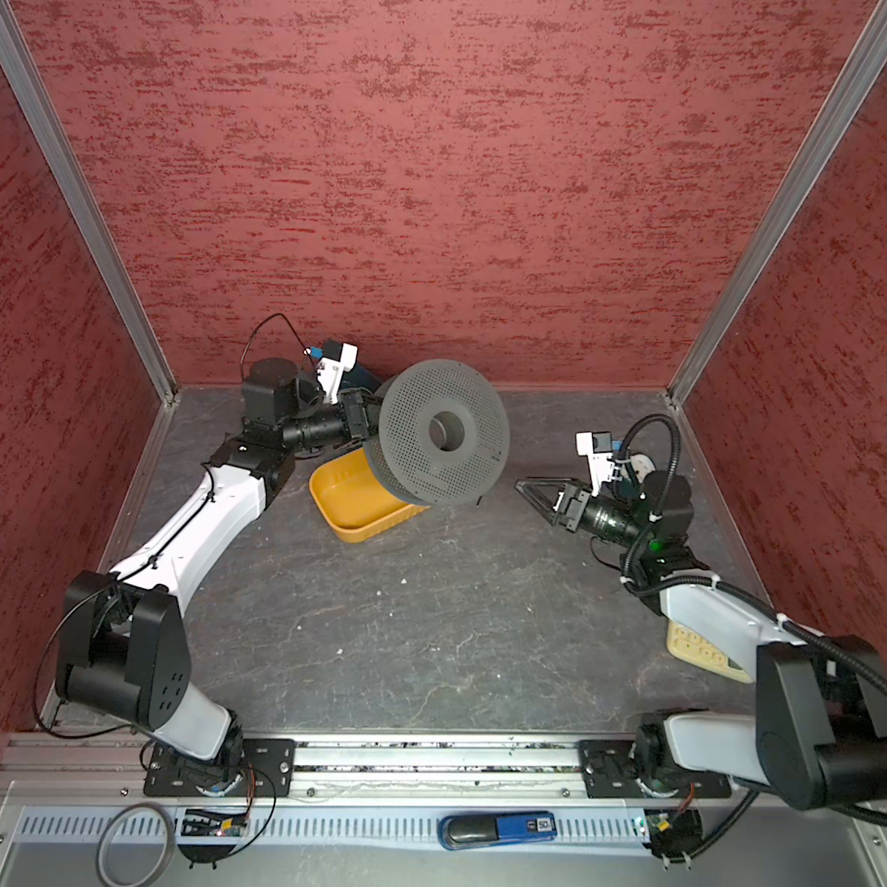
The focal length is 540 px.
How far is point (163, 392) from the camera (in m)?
1.258
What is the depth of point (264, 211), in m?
0.940
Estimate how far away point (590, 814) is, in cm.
72.8
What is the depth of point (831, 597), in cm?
83.6
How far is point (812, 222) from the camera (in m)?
0.877
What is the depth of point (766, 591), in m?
0.985
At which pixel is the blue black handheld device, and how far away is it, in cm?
(454, 831), 66.8 cm
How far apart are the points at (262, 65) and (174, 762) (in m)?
0.961
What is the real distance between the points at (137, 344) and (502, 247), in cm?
78.0
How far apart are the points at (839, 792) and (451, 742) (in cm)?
49.4
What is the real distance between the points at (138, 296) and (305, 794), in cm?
94.6
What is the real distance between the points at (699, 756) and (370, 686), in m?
0.450
